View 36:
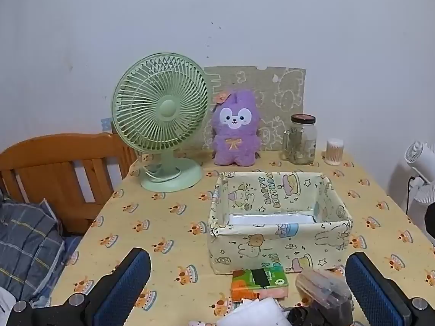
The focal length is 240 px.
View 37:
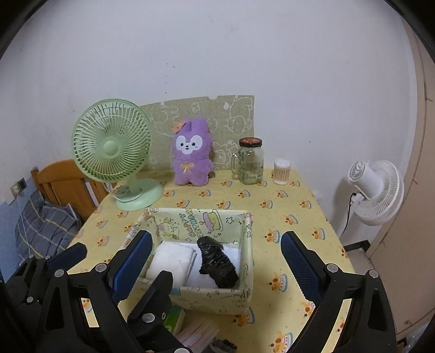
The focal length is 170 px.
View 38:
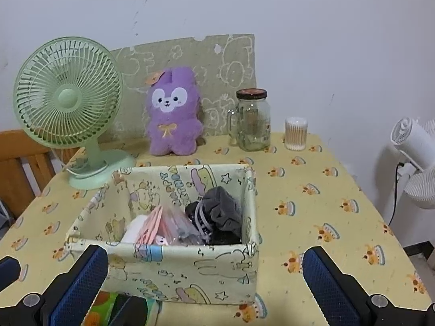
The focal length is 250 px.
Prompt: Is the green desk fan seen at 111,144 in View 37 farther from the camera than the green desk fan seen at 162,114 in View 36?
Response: Nope

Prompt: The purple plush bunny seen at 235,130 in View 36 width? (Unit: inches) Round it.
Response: 5 inches

